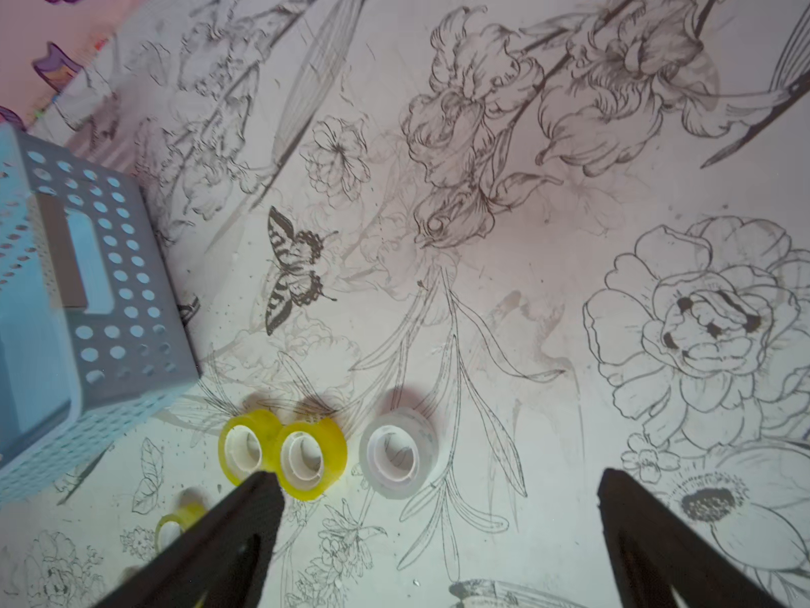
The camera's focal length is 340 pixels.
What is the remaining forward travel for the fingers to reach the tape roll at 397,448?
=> The tape roll at 397,448: 0.10 m.
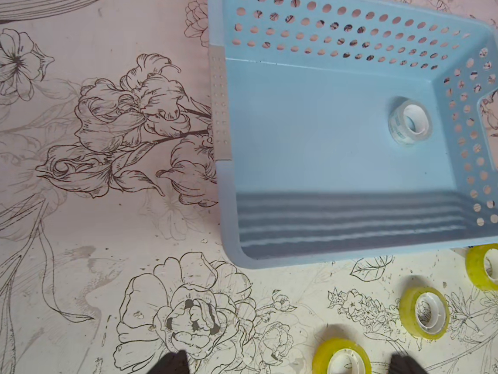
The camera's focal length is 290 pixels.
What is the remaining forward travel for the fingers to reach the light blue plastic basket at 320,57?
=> The light blue plastic basket at 320,57: 0.28 m.
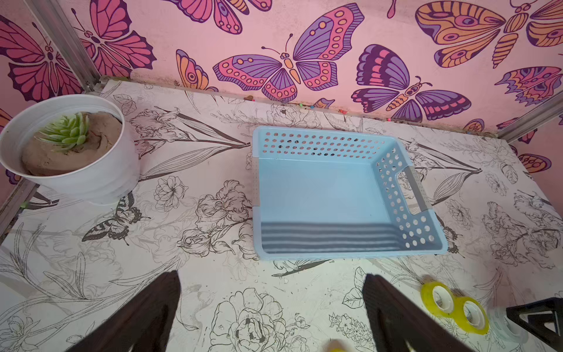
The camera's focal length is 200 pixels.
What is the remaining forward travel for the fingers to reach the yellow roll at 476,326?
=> The yellow roll at 476,326: 0.12 m.
